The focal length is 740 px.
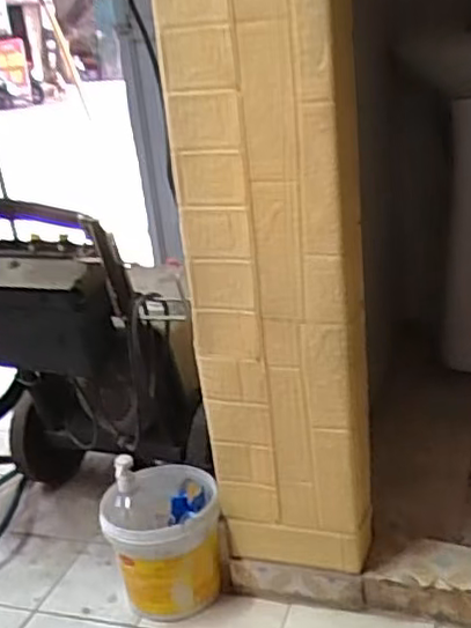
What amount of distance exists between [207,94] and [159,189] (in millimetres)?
952

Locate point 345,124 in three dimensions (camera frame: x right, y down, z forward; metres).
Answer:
(0.138, -0.237, 0.939)

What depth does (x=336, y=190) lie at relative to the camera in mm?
972

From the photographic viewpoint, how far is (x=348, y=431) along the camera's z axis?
110.5cm

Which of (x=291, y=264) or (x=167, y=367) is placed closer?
(x=291, y=264)

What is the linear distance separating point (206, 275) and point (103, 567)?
639 millimetres

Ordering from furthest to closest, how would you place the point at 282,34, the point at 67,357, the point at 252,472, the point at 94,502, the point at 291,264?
the point at 94,502
the point at 67,357
the point at 252,472
the point at 291,264
the point at 282,34

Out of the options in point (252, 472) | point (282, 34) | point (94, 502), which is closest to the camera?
point (282, 34)

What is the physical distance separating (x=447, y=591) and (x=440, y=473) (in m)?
0.330

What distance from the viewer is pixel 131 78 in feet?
6.289

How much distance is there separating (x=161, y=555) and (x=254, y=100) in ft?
2.322

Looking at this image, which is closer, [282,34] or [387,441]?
[282,34]

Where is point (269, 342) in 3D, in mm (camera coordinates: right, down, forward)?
(49, 42, 1082)

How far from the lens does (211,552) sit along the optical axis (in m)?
1.221

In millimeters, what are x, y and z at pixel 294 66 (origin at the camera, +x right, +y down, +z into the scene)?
(70, -293, 897)

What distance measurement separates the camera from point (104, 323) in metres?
1.289

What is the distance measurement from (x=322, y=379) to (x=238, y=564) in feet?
1.329

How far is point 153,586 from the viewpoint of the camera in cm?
120.0

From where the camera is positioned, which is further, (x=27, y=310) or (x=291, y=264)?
(x=27, y=310)

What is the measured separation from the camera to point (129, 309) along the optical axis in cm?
121.7

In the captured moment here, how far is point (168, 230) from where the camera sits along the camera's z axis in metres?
1.907

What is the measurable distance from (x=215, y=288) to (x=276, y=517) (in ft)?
1.303

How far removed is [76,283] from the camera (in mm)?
1113
